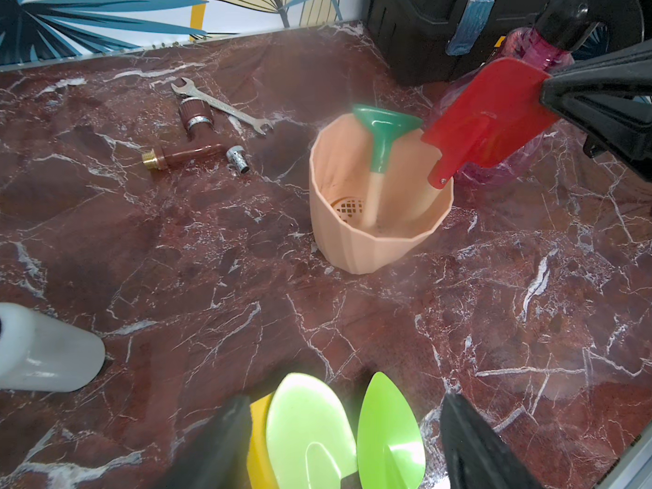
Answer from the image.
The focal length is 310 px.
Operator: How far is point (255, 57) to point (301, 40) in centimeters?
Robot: 9.0
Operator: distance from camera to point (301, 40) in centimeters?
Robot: 52.2
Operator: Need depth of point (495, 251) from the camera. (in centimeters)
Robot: 41.4
